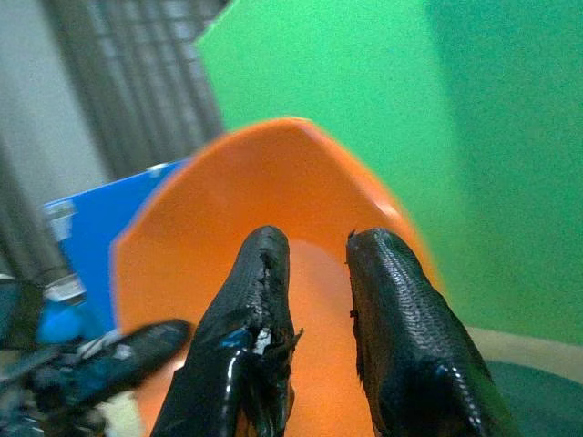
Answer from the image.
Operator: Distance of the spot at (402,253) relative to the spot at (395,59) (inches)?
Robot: 13.7 inches
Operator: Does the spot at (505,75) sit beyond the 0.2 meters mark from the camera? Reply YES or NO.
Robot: YES
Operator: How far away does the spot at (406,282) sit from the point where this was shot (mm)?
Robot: 70 millimeters
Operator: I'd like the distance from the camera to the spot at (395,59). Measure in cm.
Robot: 37.3 centimeters
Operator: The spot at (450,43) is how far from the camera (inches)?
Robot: 13.0 inches
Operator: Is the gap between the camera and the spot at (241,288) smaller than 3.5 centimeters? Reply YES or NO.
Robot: NO
